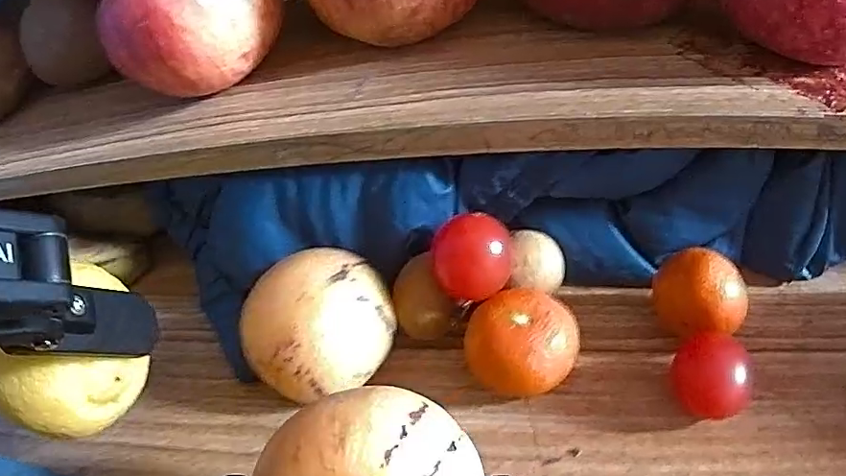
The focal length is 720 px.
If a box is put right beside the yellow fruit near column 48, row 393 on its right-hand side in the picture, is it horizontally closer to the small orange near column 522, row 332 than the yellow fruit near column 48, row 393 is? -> Yes.
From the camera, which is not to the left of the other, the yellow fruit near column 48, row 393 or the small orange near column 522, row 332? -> The small orange.
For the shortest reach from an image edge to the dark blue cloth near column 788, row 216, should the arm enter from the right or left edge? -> Right.
